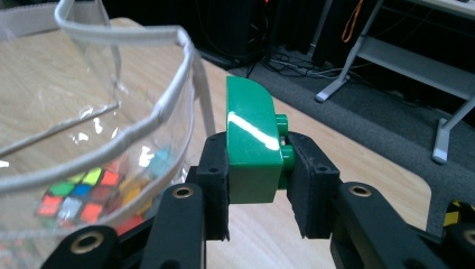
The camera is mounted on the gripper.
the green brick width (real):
1.9 centimetres
